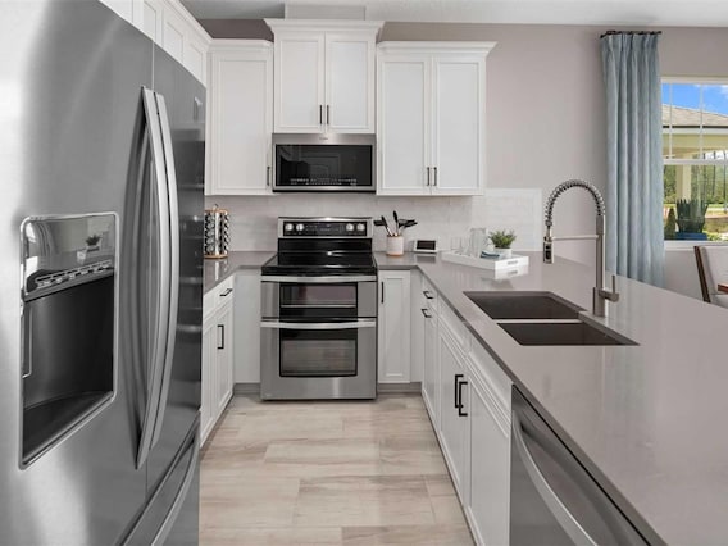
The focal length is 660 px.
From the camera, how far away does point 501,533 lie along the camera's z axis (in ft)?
5.84

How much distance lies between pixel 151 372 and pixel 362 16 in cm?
401

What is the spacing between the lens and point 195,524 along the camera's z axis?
1.76 m

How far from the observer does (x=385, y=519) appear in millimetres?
2598

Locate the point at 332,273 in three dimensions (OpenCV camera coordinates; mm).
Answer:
(-194, 4, 4085)

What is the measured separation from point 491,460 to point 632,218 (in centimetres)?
369

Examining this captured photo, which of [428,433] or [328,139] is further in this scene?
[328,139]

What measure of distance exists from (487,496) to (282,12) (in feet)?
12.7

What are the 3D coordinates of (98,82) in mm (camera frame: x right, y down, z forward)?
(-399, -286, 990)

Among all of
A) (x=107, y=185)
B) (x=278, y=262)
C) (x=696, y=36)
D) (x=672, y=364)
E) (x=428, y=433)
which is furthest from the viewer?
(x=696, y=36)

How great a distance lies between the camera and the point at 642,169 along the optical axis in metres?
5.05

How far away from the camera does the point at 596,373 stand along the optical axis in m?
1.46

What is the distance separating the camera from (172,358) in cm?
132

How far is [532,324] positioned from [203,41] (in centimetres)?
292

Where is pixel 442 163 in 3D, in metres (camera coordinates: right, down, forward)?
(0.55, -0.76, 4.62)

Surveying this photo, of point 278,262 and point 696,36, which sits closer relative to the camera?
point 278,262

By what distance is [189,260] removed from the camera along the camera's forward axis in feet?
5.16

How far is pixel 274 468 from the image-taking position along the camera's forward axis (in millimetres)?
3095

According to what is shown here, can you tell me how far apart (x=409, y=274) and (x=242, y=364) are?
1213 millimetres

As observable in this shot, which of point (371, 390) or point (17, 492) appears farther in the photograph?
point (371, 390)

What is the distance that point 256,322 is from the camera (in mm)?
4202

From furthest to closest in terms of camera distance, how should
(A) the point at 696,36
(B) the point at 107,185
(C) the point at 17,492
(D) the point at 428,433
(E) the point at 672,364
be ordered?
(A) the point at 696,36, (D) the point at 428,433, (E) the point at 672,364, (B) the point at 107,185, (C) the point at 17,492

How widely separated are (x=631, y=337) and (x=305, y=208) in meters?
3.38
